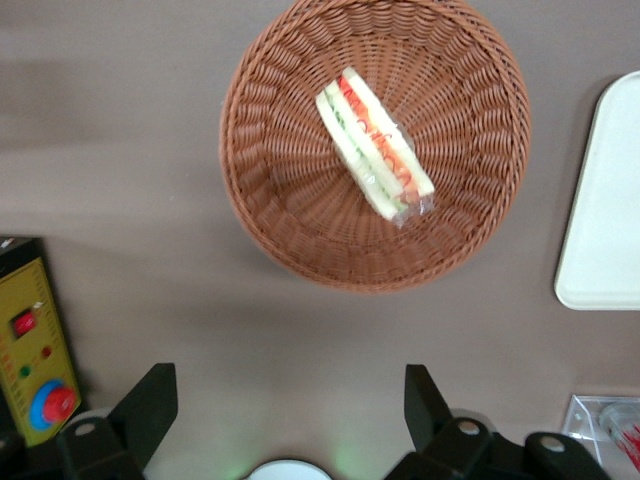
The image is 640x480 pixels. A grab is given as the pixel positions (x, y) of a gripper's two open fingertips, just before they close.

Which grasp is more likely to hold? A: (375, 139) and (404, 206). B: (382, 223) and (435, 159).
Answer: B

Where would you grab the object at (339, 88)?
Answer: [[353, 199], [428, 145]]

